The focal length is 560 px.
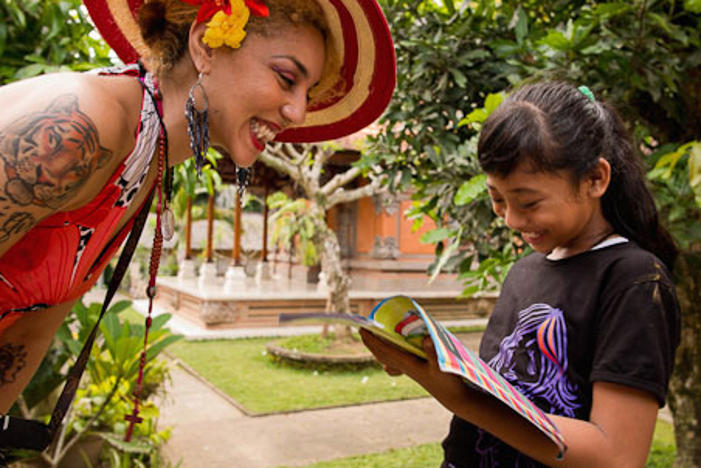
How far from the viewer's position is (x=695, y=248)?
11.4 ft

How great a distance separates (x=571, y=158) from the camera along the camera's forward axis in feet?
4.10

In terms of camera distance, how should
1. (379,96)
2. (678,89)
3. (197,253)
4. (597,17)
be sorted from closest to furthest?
(379,96)
(597,17)
(678,89)
(197,253)

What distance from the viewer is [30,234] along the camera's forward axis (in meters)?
1.09

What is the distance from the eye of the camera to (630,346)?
108 cm

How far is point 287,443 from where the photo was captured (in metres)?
5.07

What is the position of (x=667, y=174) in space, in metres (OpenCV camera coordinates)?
(1.26, -0.24, 2.19)

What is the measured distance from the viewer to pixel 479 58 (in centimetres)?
323

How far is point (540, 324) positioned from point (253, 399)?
5776mm

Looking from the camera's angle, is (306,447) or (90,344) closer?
(90,344)

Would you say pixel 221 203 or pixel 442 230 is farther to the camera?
pixel 221 203

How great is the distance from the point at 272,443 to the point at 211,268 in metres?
8.49

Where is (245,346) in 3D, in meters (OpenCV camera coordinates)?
(-1.84, 1.99, 9.97)

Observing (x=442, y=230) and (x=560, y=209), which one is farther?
(x=442, y=230)

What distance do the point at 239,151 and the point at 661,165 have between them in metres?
1.83

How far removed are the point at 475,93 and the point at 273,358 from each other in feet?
21.2

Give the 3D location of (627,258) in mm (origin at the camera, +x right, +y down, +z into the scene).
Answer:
(598, 52, 1189)

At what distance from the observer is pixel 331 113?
5.53ft

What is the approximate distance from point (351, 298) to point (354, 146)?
4.13m

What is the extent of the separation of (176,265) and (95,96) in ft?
64.9

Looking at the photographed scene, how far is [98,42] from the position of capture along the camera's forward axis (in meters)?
2.97

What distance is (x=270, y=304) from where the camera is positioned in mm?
12196

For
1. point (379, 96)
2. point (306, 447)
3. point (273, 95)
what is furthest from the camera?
point (306, 447)
